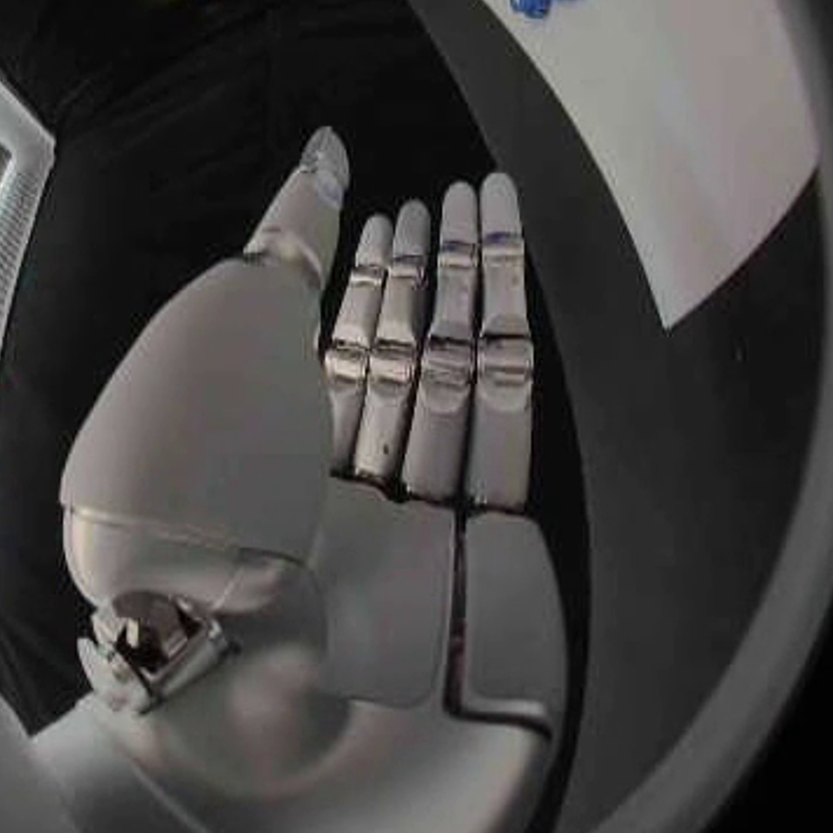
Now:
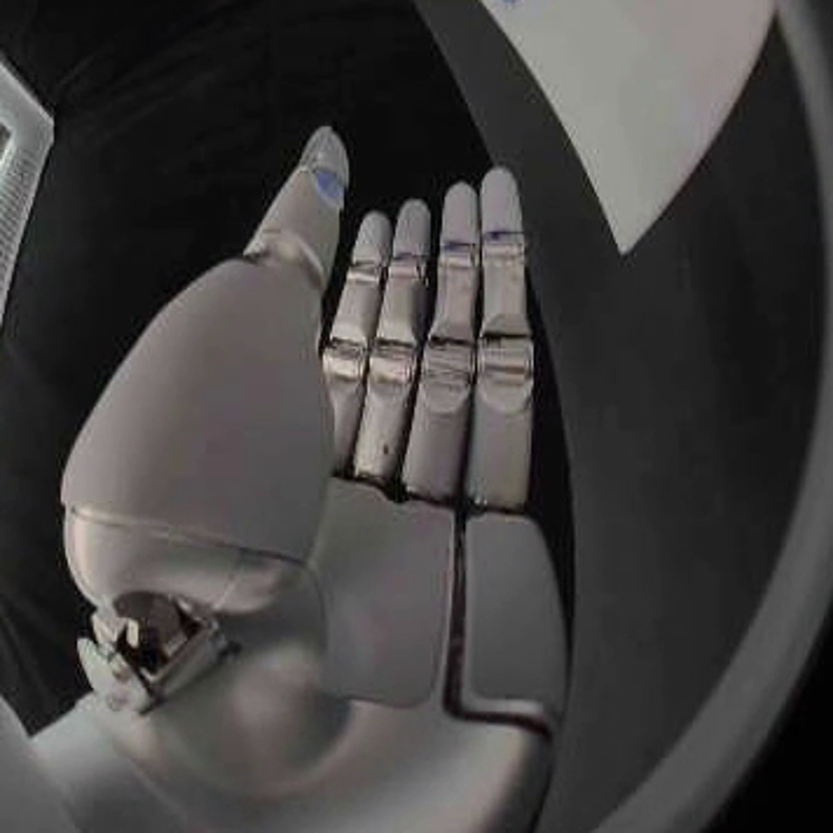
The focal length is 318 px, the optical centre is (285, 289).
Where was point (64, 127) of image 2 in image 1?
[64, 149]
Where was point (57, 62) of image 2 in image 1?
[57, 82]
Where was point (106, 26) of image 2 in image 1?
[106, 46]
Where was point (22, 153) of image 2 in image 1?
[22, 175]
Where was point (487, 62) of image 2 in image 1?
[504, 81]
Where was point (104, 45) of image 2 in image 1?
[104, 65]
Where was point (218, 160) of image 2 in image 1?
[218, 183]
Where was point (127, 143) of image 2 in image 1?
[127, 165]
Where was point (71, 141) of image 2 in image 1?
[71, 163]
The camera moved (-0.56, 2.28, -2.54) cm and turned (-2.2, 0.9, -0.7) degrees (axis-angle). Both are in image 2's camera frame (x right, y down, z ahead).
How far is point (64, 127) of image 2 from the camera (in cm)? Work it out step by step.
Same point in image 1: (64, 149)
Lens distortion: too large to triangulate
Depth by eye ≈ 153.0 cm
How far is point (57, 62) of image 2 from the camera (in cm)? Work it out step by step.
Same point in image 1: (57, 82)
Lens distortion: too large to triangulate
Depth by eye ≈ 129.0 cm
